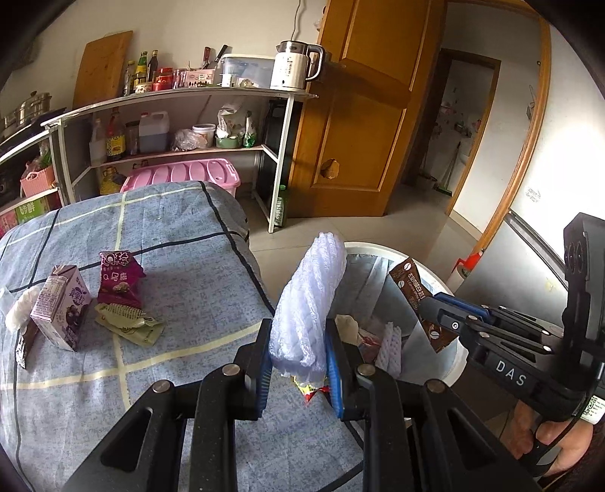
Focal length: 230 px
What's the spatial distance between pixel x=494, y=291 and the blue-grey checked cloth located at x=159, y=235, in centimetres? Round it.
81
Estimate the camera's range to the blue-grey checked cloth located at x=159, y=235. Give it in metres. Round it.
0.27
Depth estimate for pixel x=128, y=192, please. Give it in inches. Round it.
14
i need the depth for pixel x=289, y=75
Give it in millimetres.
677
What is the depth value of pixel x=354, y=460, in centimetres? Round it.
13
